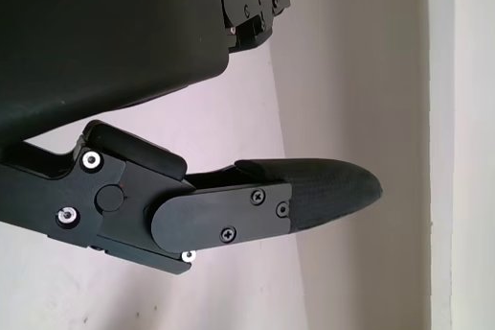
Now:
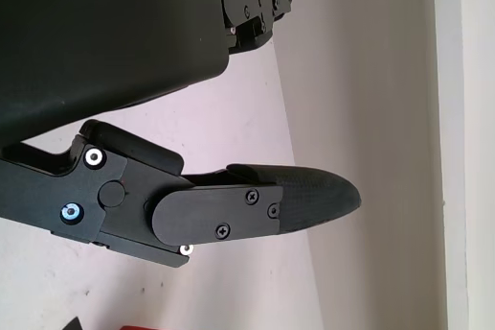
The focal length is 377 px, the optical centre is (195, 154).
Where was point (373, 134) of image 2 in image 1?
[364, 160]
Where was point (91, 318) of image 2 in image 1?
out of view
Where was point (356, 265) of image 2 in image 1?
[345, 284]
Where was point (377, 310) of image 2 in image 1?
[364, 328]
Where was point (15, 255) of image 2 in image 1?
[21, 289]
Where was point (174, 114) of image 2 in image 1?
[172, 145]
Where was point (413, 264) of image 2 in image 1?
[399, 285]
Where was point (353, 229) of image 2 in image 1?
[343, 249]
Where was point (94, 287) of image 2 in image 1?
[92, 314]
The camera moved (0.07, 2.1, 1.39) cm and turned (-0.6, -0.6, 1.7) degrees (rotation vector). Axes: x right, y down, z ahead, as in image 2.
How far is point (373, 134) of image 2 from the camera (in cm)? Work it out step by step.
Same point in image 1: (364, 160)
Lens distortion: small
With the camera's turn undone = (364, 160) rotated by (0.6, 0.6, -1.7) degrees = (369, 151)
Shift in y = 151 - 134 = 17 px
Pixels from centre = 151 - 154 = -3 px
Depth = (focal length × move down - pixels from centre × move ahead) / shift = (377 × 2.1 - (-3) × 1.39) / 17 = (791.7 - (-4.17)) / 17 = 795.87 / 17 = 46.8 cm
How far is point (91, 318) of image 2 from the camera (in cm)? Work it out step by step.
Same point in image 1: out of view, so can't triangulate
Depth by eye ≈ 21.5 cm
